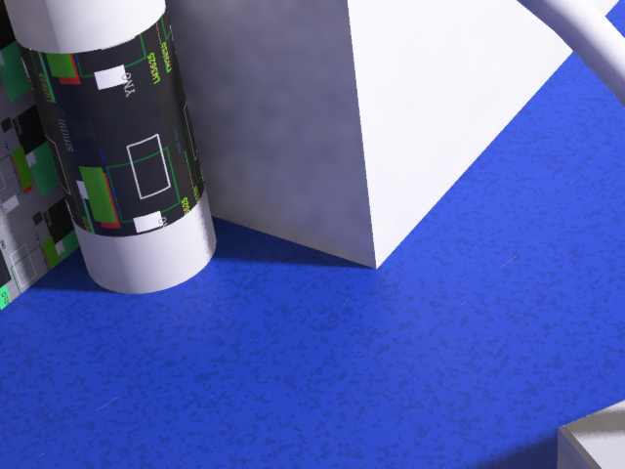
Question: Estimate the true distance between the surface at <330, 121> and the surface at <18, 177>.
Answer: 17.5 cm

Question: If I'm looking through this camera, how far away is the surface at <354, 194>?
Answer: 58.7 cm

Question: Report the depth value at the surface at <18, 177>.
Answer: 60.5 cm

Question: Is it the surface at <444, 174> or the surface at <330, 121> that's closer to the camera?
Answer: the surface at <330, 121>

